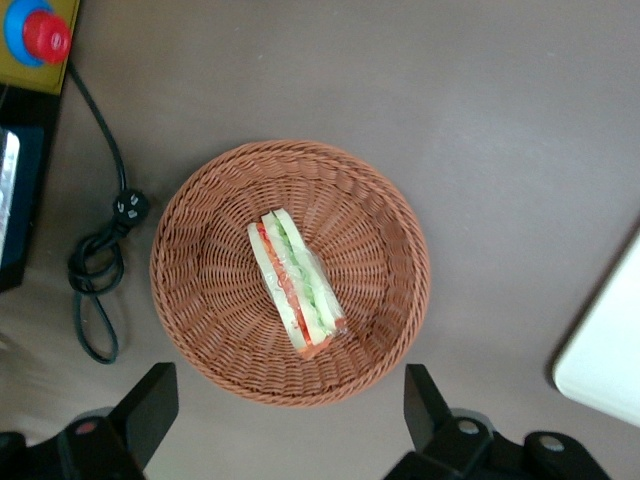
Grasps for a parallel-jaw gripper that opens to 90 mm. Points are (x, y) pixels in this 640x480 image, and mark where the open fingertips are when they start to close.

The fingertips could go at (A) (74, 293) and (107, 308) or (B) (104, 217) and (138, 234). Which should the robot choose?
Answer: B

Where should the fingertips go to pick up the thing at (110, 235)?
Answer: [[92, 216], [135, 252]]

